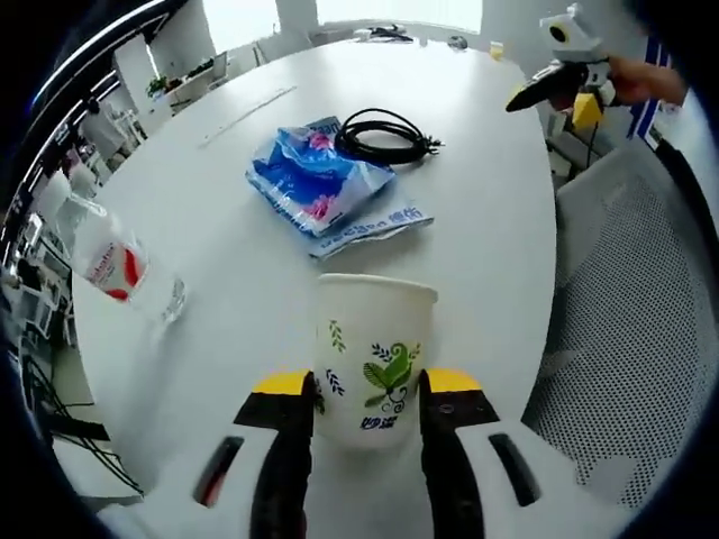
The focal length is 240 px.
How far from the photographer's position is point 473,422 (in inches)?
2.38

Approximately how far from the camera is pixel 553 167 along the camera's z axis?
4.416ft

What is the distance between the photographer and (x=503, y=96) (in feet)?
1.353

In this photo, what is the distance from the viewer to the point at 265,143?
219mm

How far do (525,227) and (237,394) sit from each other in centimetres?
30.2

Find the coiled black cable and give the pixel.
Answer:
[381,137]

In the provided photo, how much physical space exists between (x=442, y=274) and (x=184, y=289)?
24.0 centimetres

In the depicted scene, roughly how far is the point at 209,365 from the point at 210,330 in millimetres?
30

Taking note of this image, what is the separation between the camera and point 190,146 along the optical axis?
344 millimetres

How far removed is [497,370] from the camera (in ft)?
0.470

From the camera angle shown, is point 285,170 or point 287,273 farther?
point 285,170

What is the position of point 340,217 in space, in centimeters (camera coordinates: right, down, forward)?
(-2.1, -4.1, 19.0)

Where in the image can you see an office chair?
(629, 337)

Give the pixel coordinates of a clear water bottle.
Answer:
(109,261)

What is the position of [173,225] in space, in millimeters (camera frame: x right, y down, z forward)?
(-252, -56, 229)

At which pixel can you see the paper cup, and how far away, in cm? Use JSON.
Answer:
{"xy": [372, 357], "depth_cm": 9.0}

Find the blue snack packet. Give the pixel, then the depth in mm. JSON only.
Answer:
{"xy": [318, 180], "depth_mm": 202}

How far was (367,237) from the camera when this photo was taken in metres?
0.176

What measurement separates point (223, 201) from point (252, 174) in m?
0.059

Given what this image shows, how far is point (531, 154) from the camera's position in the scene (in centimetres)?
27.3

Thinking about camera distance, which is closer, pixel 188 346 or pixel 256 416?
pixel 256 416

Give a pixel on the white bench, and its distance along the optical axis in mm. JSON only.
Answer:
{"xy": [225, 236], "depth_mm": 212}

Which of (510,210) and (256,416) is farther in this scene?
(510,210)
